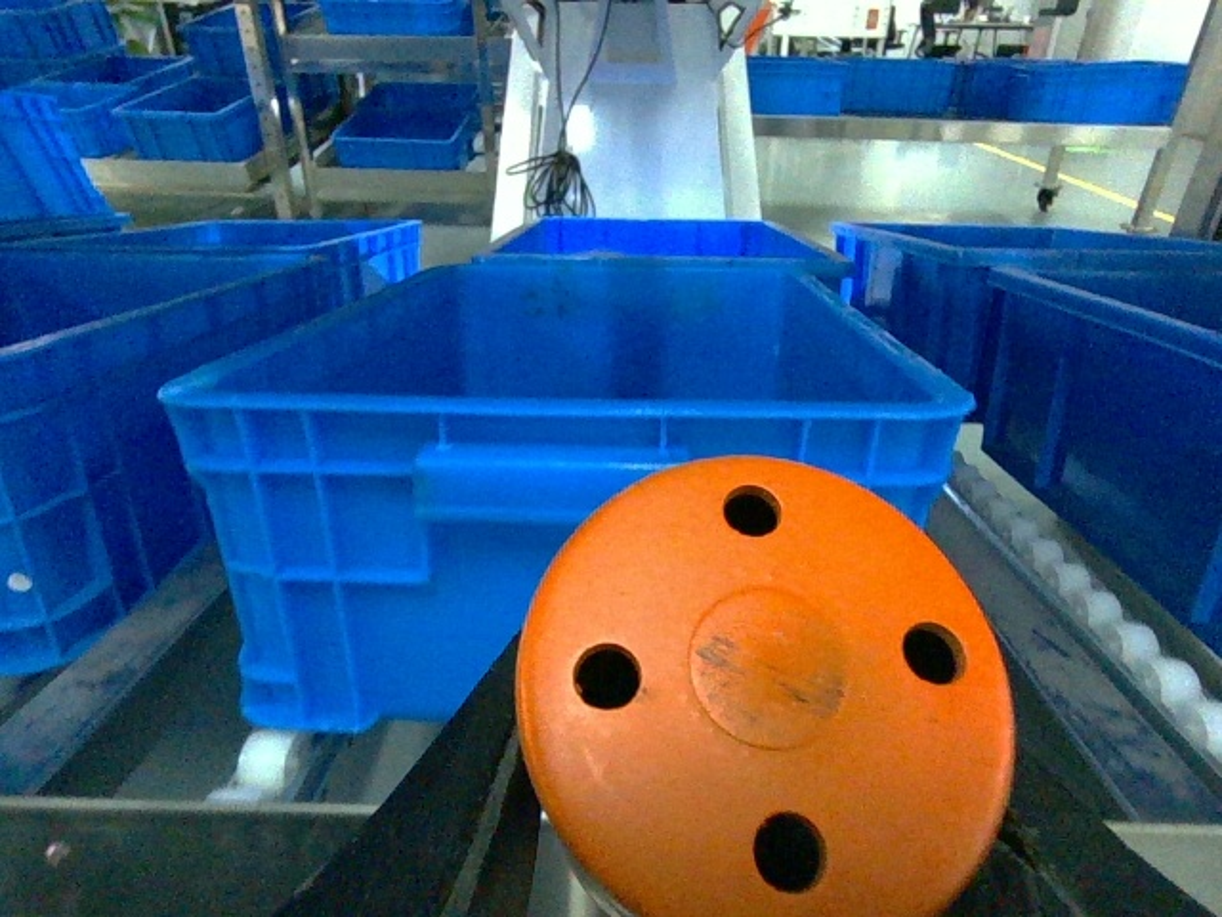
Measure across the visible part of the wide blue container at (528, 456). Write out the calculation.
Real span ~ 35.9 cm
Edges: (229, 580), (863, 319)
Span in the image = sqrt((863 - 229)**2 + (580 - 319)**2) = 686 px
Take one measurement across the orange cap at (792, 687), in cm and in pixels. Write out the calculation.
Real span ~ 4.2 cm
Edges: (518, 687), (1007, 687)
Span in the image = 1007 - 518 = 489 px
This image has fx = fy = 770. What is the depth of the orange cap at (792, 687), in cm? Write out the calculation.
Depth = focal length * real span / span in the image = 770 * 4.2 / 489 = 6.6 cm
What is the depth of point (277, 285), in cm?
61.3
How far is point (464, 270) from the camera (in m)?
0.665
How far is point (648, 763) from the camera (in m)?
0.063
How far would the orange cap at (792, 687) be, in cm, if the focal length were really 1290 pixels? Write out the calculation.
Depth = focal length * real span / span in the image = 1290 * 4.2 / 489 = 11.1 cm
